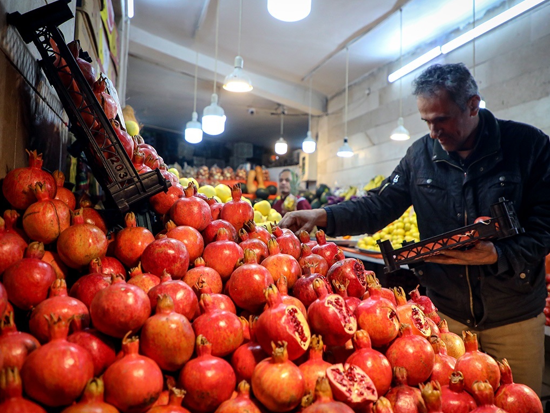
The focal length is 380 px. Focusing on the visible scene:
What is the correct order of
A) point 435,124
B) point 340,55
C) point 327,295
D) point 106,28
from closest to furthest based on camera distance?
point 327,295 → point 435,124 → point 106,28 → point 340,55

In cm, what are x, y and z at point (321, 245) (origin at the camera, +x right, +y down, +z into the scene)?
(17, 14, 142)

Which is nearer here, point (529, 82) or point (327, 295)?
point (327, 295)

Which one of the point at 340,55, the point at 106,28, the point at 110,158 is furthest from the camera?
the point at 340,55

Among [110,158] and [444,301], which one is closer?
[110,158]

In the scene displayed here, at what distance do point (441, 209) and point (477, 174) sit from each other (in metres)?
0.28

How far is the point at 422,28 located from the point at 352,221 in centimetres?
558

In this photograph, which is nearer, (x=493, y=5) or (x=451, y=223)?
(x=451, y=223)

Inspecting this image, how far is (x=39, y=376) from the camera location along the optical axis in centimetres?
67

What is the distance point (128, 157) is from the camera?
1177mm

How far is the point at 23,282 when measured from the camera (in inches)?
34.3

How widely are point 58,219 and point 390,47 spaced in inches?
301

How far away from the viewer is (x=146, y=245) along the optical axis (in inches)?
43.0

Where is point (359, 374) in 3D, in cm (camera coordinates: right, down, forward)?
(18, 35, 80)

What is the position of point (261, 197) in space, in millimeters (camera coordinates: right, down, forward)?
(-267, -193, 7792)

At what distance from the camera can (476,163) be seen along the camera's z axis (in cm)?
215

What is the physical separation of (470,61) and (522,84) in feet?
3.69

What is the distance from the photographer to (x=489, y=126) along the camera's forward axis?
218 cm

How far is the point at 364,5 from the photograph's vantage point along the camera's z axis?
595 centimetres

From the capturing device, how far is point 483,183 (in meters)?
2.12

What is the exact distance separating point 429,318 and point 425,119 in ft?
4.70

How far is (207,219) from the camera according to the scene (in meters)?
1.29

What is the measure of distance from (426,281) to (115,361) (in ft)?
6.38
